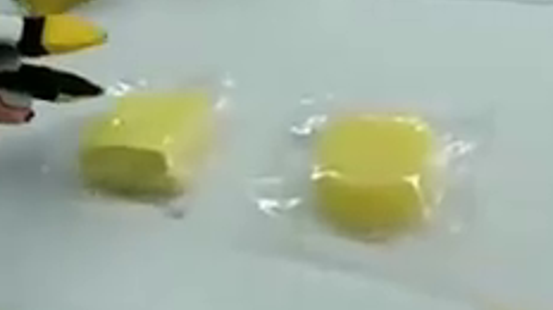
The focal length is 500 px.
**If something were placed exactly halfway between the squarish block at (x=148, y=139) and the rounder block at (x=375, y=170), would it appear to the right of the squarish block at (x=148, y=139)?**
Yes.

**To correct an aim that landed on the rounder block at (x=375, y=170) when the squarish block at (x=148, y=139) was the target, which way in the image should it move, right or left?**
Left.

